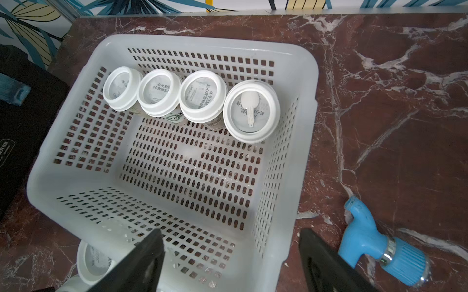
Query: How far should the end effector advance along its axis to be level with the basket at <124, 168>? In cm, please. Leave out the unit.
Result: 20.3
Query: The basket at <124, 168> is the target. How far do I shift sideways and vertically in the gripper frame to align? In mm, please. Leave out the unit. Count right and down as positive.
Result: [-209, 97]
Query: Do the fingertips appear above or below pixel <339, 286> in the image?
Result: above
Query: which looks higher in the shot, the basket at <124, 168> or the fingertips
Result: the basket at <124, 168>
